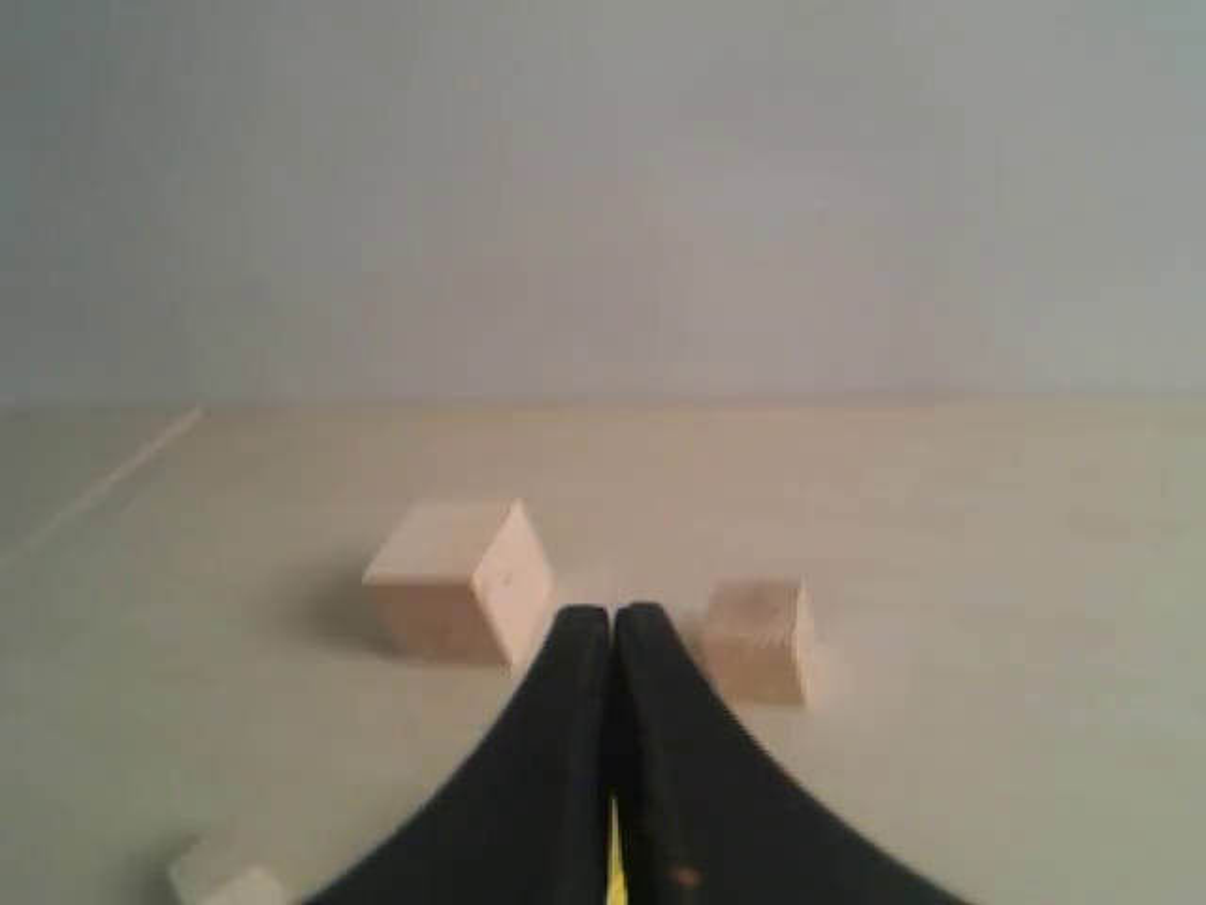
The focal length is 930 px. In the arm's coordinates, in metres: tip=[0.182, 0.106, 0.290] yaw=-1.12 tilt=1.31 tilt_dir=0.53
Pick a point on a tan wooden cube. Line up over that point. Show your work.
Tan wooden cube: at (458, 585)
Spot straight below the gripper: below the picture
Gap right in the picture ≈ -0.159 m
Gap up in the picture ≈ 0.303 m
Picture right, in the arm's axes = (cos(yaw), sin(yaw)) = (cos(-1.12), sin(-1.12)) = (0.436, -0.900)
Picture up, in the arm's axes = (-sin(yaw), cos(yaw)) = (0.900, 0.436)
Move = gap right * picture right + gap up * picture up = -0.159 * (0.436, -0.900) + 0.303 * (0.900, 0.436) = (0.203, 0.275) m
New position = tip + move = (0.182, 0.106) + (0.203, 0.275) = (0.385, 0.381) m
Distance to move = sqrt(0.203^2 + 0.275^2) = 0.342 m
Lined up already (within 0.02 m)? 0.342 >= 0.02, so no
